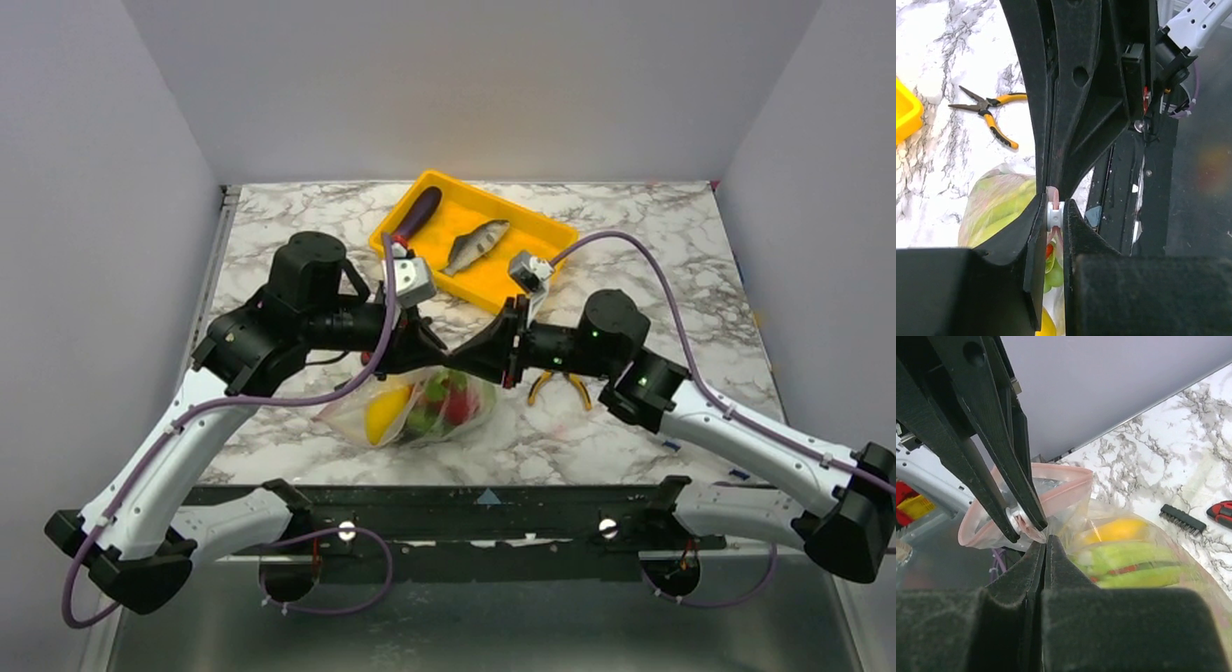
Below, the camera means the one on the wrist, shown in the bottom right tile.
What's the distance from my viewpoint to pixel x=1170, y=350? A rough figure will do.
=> 62 cm, roughly.
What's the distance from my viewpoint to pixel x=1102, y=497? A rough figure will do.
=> 56 cm, roughly.
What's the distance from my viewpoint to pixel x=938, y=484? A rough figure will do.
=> 41 cm, roughly.
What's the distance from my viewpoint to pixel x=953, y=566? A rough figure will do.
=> 66 cm, roughly.
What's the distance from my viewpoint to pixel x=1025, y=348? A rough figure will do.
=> 57 cm, roughly.
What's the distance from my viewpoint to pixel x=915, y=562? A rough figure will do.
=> 76 cm, roughly.
